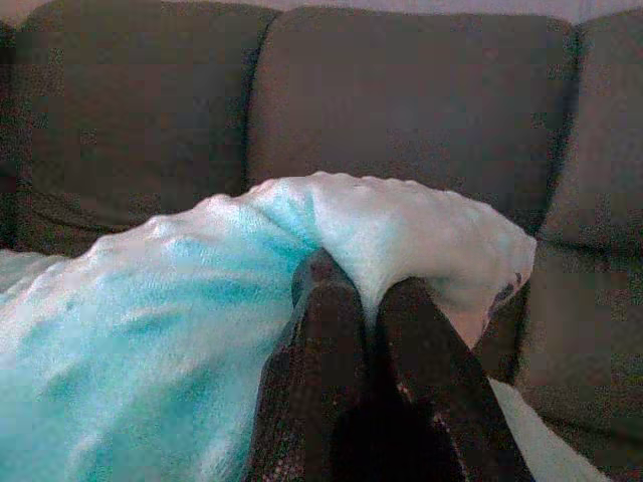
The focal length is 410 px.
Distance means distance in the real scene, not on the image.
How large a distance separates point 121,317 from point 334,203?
0.058 m

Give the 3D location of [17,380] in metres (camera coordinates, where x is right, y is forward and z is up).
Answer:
(-0.061, 0.080, -0.029)

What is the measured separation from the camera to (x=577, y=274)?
554mm

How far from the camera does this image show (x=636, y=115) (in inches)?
20.25

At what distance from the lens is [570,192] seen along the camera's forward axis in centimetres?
53.9

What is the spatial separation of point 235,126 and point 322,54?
16.9cm

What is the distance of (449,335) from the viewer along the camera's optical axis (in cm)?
6.8

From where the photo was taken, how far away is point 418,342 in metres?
0.065

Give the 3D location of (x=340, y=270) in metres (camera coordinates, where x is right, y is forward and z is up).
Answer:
(0.004, 0.086, -0.007)

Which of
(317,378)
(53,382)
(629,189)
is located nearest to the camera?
(317,378)

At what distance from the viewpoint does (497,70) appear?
22.46 inches

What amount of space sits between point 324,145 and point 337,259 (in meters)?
0.515

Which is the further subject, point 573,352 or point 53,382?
point 573,352

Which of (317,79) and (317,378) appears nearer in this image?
(317,378)

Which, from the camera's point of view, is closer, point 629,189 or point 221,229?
point 221,229

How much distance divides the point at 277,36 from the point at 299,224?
0.608m

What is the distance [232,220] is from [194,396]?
5.5cm

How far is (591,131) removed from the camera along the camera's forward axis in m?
0.529

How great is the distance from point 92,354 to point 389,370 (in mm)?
60

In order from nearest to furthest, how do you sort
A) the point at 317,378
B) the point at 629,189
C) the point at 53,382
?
the point at 317,378
the point at 53,382
the point at 629,189

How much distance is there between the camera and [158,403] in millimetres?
75

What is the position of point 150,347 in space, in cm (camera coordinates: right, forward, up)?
(-3.5, 8.2, -2.3)

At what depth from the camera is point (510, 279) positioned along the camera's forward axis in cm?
13.6
